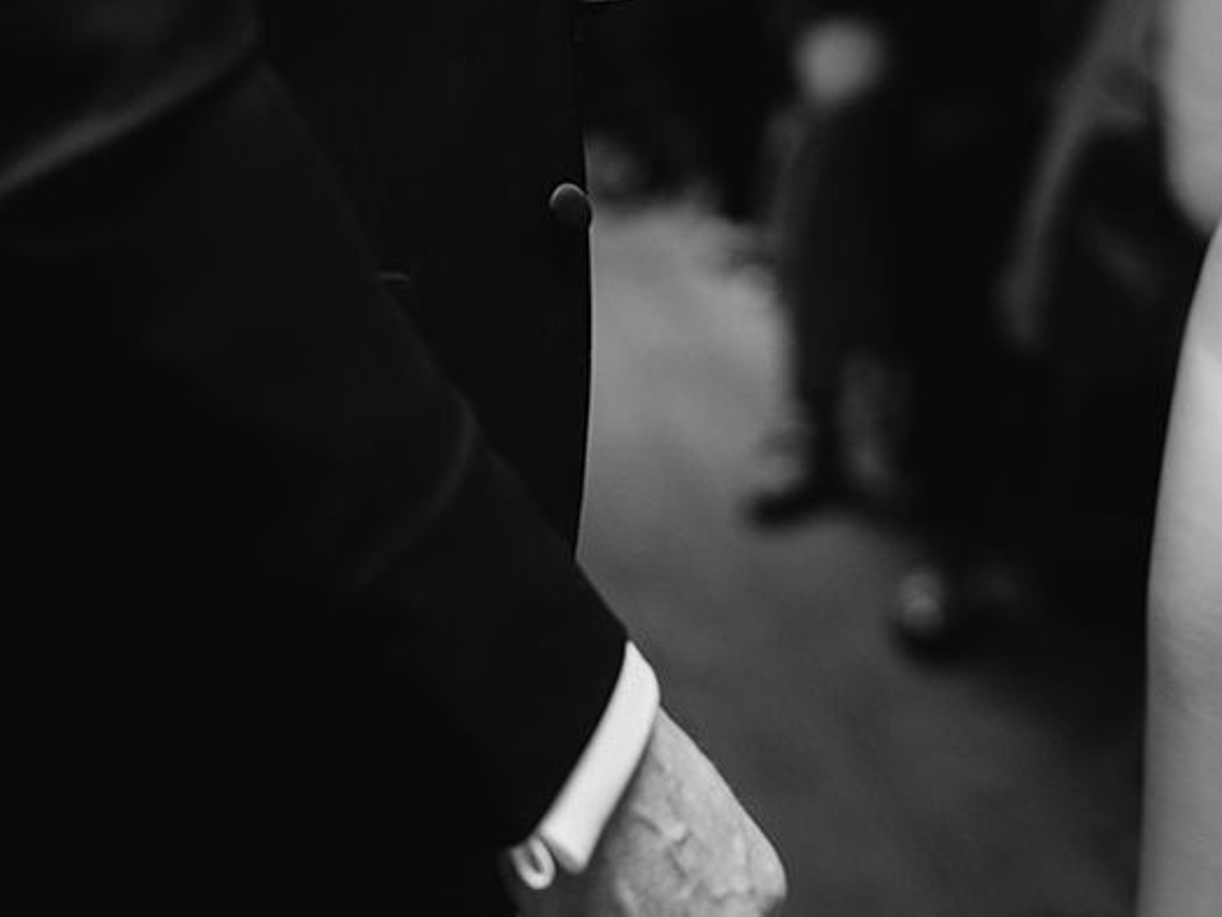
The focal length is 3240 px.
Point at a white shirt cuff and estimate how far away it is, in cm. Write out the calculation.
Position in the image: (594, 780)
Opposite edges: (536, 887), (650, 666)
Size in the image = sqrt((650 - 536)^2 + (887 - 666)^2) = 249 px
Actual size ≈ 8.0 cm
Depth = focal length * actual size / size in the image = 3240 * 8.0 / 249 = 104.1 cm
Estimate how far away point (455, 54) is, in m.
1.119
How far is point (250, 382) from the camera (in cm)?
96.3
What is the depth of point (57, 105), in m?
0.940
